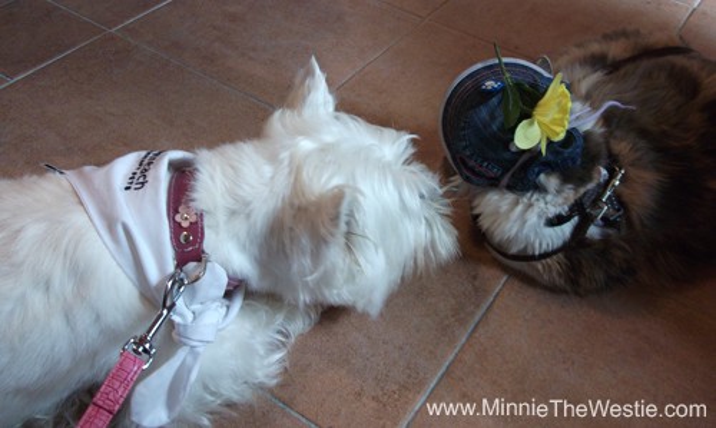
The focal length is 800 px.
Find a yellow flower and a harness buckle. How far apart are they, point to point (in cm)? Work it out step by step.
Yellow flower: at (546, 118), depth ≈ 67.2 cm
Harness buckle: at (607, 199), depth ≈ 72.5 cm
Gap across the image ≈ 9.7 cm
Depth gap = 72.5 - 67.2 = 5.3 cm
Straight-line distance = sqrt(gap across the image^2 + depth gap^2) = sqrt(9.7^2 + 5.3^2) = 11.1 cm
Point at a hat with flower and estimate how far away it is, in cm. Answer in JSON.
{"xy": [509, 125], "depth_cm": 69.2}
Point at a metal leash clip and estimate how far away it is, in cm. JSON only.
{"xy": [163, 314], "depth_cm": 55.3}
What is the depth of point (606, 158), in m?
0.730
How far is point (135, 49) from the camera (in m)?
1.003
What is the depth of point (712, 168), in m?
0.729
